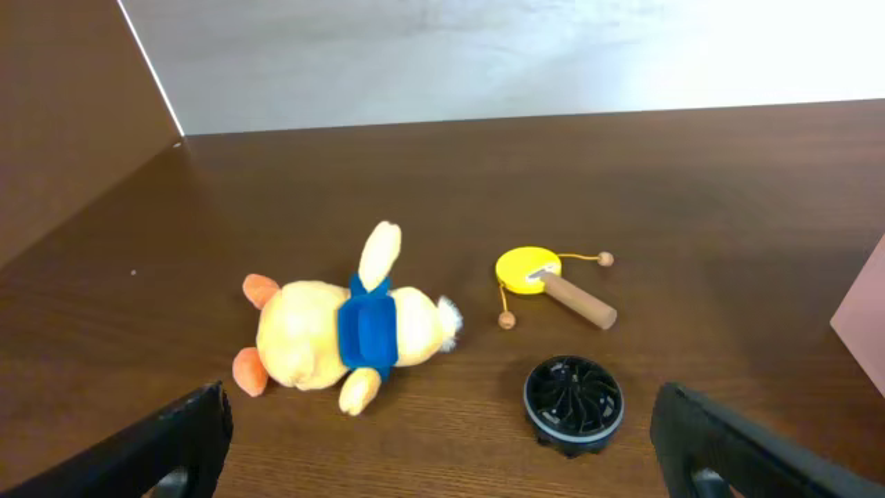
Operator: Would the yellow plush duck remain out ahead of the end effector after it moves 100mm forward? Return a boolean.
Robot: true
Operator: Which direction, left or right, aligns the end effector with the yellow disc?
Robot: right
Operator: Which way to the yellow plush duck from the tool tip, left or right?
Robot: left
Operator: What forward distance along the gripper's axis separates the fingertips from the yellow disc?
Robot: 238mm
